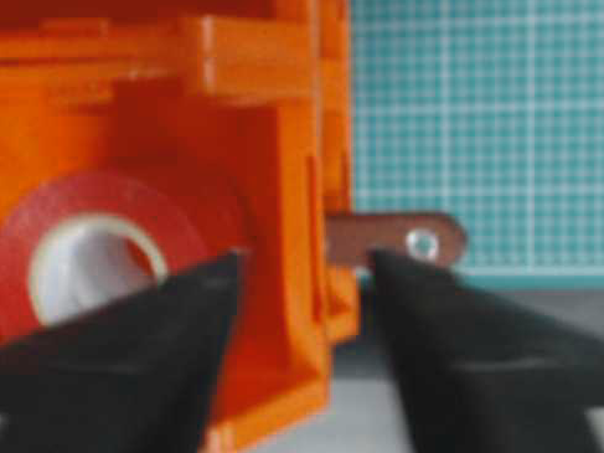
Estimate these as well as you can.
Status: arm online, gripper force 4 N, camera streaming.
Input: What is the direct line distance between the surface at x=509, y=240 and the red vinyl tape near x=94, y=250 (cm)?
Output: 31.1 centimeters
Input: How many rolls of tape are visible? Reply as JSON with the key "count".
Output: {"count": 1}
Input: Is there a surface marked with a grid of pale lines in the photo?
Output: Yes, there is.
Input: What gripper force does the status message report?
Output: 4 N
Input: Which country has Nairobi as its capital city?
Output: Kenya
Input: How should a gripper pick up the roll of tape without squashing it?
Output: Grip it gently by the rim, with just enough force to lift it.
